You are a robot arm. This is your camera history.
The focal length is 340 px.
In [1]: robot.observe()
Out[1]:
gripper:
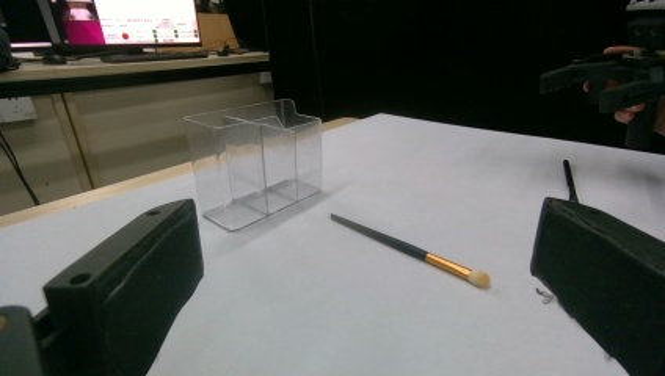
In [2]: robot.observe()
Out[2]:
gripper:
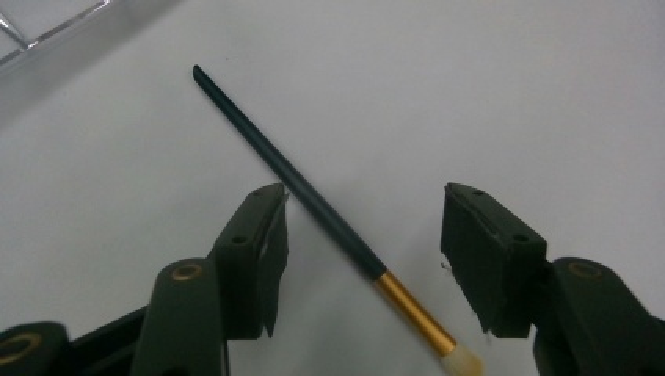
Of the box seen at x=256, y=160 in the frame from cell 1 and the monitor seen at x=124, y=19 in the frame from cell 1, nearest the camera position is the box.
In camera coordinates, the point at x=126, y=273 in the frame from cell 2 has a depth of 11.8 cm.
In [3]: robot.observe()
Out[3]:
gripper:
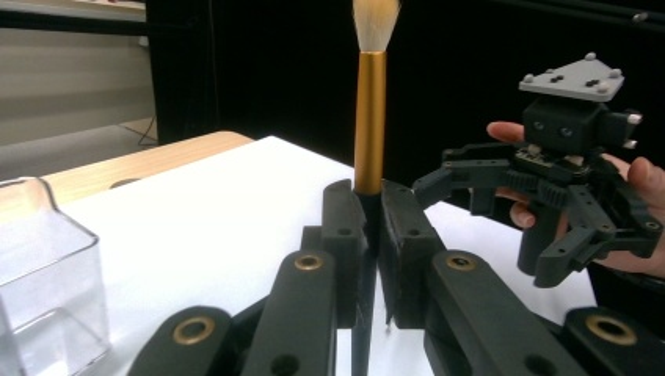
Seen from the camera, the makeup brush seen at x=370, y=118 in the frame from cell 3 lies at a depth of 9.0 cm.
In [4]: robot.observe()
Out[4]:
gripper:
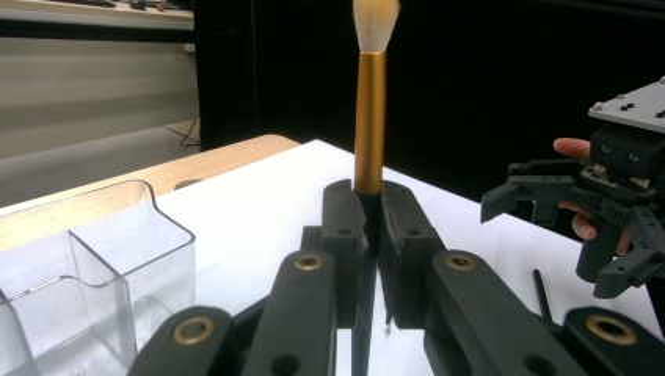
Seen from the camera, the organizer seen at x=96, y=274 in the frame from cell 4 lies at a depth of 18.6 cm.
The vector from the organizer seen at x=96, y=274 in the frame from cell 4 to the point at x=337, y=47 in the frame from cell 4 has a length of 113.2 cm.
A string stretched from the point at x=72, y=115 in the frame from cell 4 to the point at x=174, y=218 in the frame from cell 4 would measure 130.3 cm.
